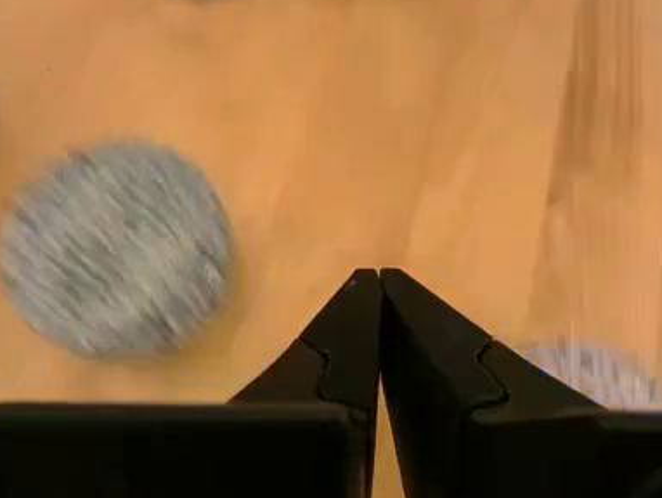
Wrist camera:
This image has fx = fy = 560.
1. Which lateral direction increases the gripper's distance from the white speckled disc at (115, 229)?
Right.
2. Does the gripper overshoot the white speckled disc with its fingertips when it advances 0.7 in in its pointing direction?
No.
